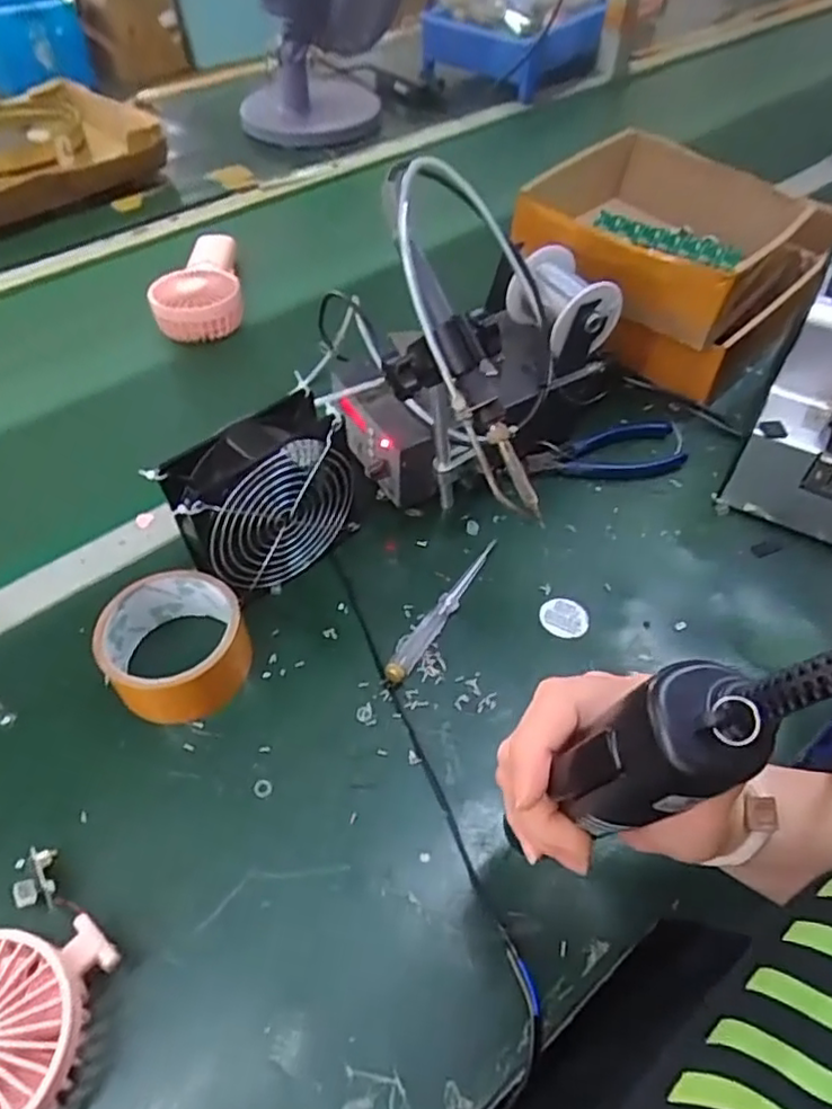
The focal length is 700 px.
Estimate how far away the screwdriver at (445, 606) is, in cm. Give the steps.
Opposite edges: (492, 540), (389, 684)
Actual size across the line of sight: about 12.6 cm
Apparent size = sqrt((492 - 389)^2 + (684 - 540)^2) = 177 px
Depth = focal length * actual size / apparent size = 700 * 12.6 / 177 = 49.8 cm
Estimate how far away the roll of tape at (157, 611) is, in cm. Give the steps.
Opposite edges: (92, 646), (251, 646)
Actual size across the line of sight: about 10.4 cm
Apparent size = 251 - 92 = 159 px
Depth = focal length * actual size / apparent size = 700 * 10.4 / 159 = 45.8 cm
